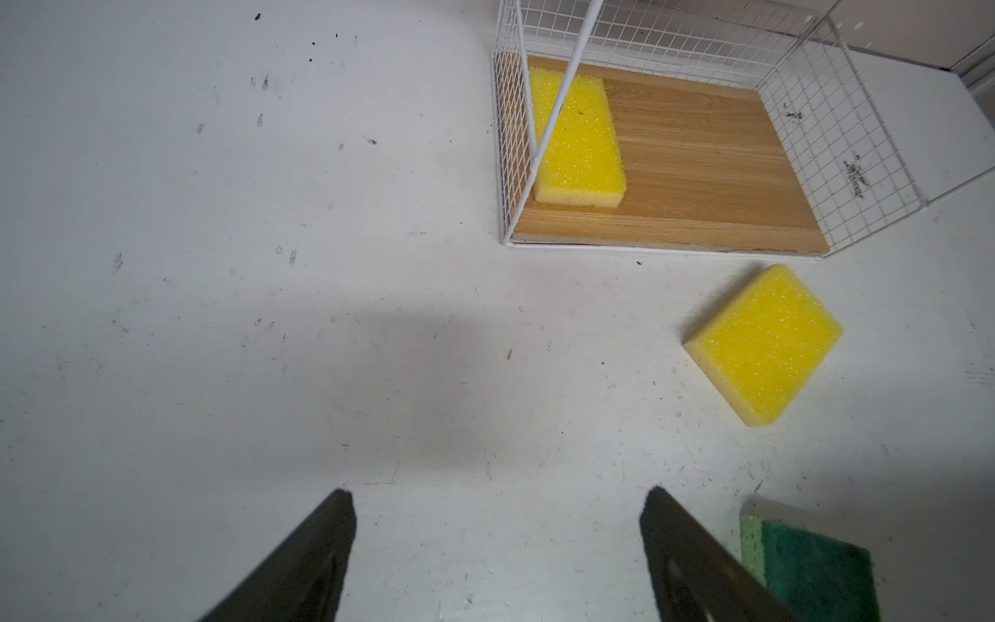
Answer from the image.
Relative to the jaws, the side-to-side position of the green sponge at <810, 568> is 18.6 cm right.
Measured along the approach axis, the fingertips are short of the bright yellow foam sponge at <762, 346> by 15.1 cm.
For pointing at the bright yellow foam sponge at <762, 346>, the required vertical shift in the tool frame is down.
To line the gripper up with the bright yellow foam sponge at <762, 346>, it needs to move 19.8 cm right.
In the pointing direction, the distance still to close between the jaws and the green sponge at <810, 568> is 5.4 cm.
